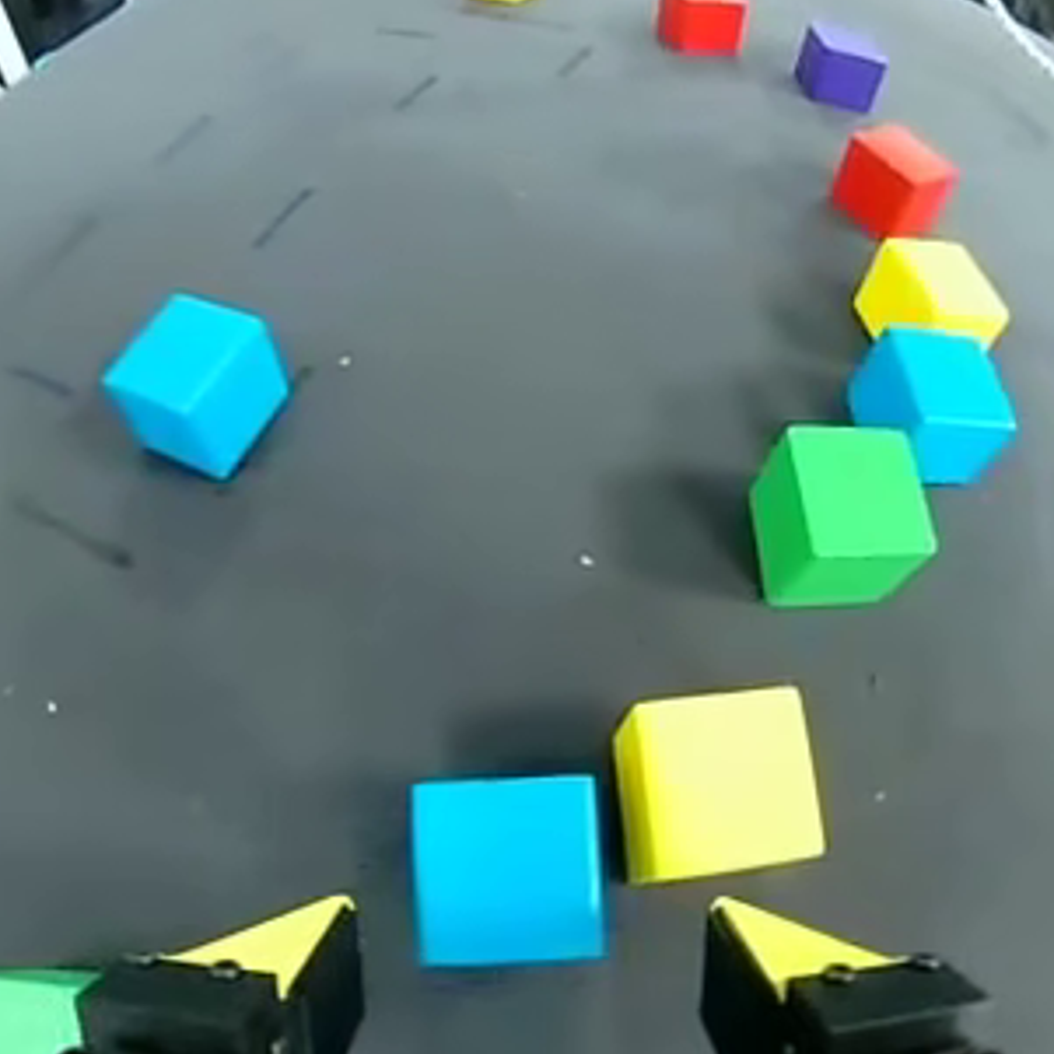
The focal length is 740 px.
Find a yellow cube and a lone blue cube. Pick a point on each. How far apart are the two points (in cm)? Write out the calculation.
Yellow cube: pixel (716, 779), depth ≈ 11.7 cm
Lone blue cube: pixel (201, 383), depth ≈ 14.5 cm
Gap across the image ≈ 13.0 cm
Depth gap = 14.5 - 11.7 = 2.8 cm
Distance = sqrt(gap across the image^2 + depth gap^2) = sqrt(13.0^2 + 2.8^2) = 13.3 cm
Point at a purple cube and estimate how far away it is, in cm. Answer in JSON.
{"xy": [845, 64], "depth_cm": 22.0}
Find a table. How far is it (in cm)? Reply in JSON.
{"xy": [432, 197], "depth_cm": 20.7}
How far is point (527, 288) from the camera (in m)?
0.192
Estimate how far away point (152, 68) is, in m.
0.256
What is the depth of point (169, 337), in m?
0.149
